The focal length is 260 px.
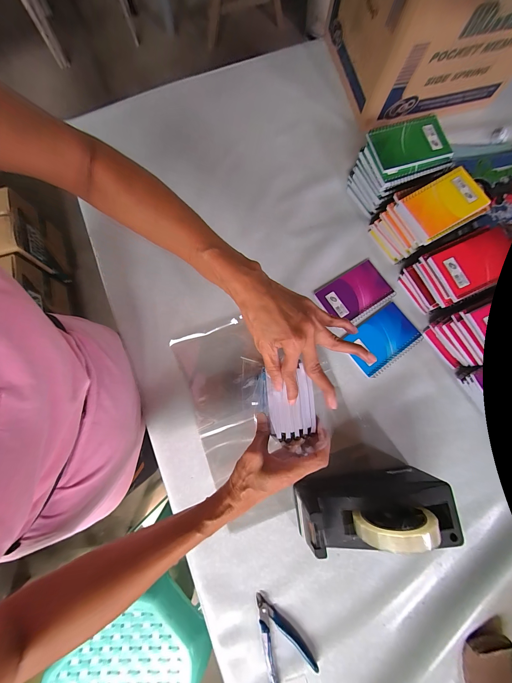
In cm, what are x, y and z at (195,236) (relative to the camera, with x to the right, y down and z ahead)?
(-6.3, -10.9, 26.9)

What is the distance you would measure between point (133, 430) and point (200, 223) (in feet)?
0.975

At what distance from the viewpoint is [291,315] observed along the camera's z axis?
268mm

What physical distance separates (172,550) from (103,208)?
375mm

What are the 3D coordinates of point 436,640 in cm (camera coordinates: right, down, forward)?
(26.4, 43.8, 38.1)

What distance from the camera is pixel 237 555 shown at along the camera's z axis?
405mm

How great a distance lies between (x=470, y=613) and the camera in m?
0.395

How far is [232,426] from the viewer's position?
17.54 inches

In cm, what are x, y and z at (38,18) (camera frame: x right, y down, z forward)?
(-131.8, -195.6, 157.7)

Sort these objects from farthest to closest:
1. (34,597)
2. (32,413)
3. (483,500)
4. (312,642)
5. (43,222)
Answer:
(43,222), (483,500), (312,642), (34,597), (32,413)

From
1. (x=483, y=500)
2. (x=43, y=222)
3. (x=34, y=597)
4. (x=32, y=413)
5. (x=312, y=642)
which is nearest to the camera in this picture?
(x=32, y=413)

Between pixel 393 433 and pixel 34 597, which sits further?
pixel 393 433

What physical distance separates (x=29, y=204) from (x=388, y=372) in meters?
1.438

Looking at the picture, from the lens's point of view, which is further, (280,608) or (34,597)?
(280,608)

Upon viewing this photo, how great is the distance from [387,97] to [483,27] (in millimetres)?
161

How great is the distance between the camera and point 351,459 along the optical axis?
44.9 cm

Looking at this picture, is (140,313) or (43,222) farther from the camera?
(43,222)

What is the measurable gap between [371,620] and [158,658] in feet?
1.678

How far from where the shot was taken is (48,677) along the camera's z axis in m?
0.567

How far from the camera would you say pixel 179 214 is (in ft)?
0.882

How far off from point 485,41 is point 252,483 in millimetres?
835

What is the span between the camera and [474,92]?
0.568 m

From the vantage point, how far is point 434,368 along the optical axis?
47.7cm
